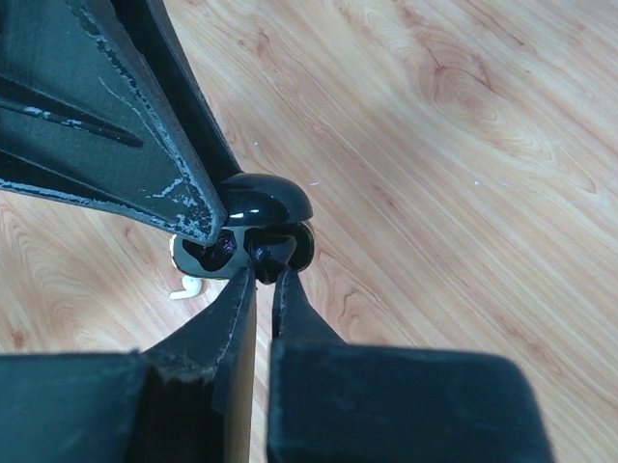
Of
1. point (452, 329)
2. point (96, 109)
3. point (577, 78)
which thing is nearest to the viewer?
point (96, 109)

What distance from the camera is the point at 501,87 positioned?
341 mm

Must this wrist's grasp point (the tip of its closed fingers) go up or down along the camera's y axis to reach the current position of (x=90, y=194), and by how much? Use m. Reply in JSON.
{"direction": "up", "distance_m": 0.028}

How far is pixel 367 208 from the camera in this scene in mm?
338

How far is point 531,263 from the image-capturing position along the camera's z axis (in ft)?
1.03

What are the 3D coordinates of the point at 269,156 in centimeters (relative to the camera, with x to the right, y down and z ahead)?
(-3.4, -6.5, 35.7)

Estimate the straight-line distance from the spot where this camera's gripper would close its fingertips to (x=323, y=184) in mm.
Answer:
208

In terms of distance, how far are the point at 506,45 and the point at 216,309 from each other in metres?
0.35

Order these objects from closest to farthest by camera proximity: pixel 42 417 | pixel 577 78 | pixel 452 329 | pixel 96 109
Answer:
pixel 42 417 → pixel 96 109 → pixel 452 329 → pixel 577 78

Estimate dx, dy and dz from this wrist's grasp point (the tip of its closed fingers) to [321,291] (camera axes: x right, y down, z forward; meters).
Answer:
(0.026, 0.031, 0.182)

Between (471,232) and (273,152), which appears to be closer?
(471,232)

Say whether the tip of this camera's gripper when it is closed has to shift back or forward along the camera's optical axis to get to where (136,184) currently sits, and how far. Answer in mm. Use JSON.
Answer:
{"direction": "back", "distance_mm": 32}

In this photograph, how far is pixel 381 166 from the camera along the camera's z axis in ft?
1.12

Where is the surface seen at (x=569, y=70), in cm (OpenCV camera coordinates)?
(20.3, -12.6, 33.6)

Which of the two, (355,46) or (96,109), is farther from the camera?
(355,46)

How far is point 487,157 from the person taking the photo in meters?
0.33

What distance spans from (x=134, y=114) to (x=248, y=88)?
0.28 metres

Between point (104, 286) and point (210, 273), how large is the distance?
0.833 feet

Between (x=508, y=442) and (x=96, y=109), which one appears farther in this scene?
(x=96, y=109)

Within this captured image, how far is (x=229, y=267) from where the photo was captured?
14.8cm

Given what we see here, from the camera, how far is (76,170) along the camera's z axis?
4.45 inches

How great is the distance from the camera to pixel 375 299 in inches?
12.77

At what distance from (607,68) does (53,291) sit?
498mm

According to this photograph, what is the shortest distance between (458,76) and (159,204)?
1.006ft

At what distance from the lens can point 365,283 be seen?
12.90 inches

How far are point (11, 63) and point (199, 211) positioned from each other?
0.06 metres

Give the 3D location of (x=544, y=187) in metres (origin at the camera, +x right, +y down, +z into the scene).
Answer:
(0.176, -0.033, 0.323)
